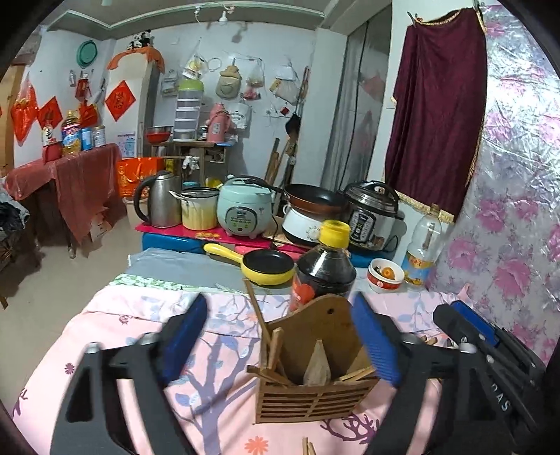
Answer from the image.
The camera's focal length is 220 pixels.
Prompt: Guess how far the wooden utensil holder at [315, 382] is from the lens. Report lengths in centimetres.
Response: Approximately 19.8 cm.

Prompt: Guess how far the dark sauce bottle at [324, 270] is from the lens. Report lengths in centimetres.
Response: Approximately 23.7 cm.

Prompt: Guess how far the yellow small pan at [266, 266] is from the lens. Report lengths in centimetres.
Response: Approximately 58.8 cm.

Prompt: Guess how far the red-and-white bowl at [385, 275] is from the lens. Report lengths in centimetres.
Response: Approximately 60.9 cm.

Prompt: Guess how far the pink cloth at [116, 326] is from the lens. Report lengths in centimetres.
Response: Approximately 31.3 cm.

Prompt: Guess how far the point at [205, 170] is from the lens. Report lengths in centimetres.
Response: Approximately 186.3 cm.

